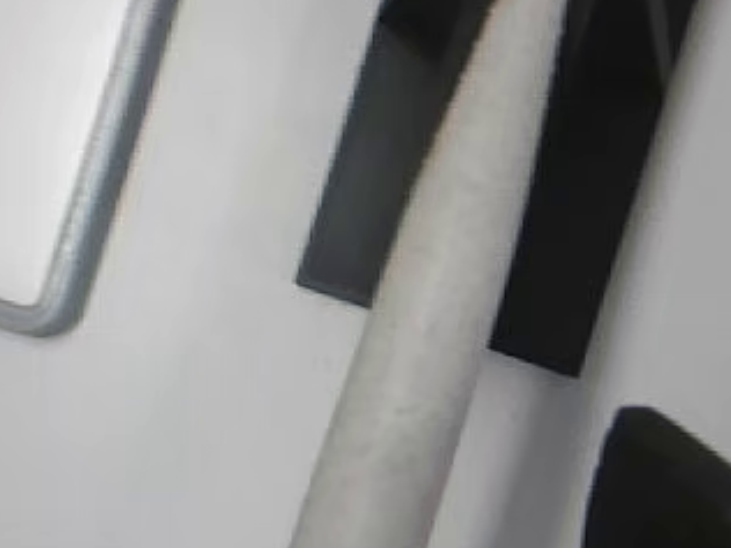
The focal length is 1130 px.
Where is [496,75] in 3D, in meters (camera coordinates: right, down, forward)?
(0.020, -0.030, 0.173)

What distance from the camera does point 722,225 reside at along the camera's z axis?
0.30 m

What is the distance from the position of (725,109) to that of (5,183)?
194mm

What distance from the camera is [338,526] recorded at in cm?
16.2

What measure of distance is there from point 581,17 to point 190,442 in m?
0.17

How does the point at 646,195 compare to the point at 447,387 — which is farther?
the point at 646,195

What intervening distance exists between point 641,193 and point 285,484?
122 millimetres

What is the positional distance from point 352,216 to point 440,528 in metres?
0.09

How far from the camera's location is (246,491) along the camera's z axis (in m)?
0.31

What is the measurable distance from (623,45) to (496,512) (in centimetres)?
12.4

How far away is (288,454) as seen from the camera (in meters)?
0.31

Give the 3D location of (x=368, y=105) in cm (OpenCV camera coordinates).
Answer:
(0.1, -4.6, 30.7)

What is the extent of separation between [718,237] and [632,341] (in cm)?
3.5

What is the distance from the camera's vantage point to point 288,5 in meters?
0.31

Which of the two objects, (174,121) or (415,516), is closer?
(415,516)

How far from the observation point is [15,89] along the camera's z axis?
1.017 ft

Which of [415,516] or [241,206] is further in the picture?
[241,206]

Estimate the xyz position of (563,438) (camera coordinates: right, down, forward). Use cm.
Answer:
(5.2, 4.3, 30.4)

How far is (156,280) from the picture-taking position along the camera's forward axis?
12.28 inches

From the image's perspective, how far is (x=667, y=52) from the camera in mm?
287

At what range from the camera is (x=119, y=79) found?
1.010 feet
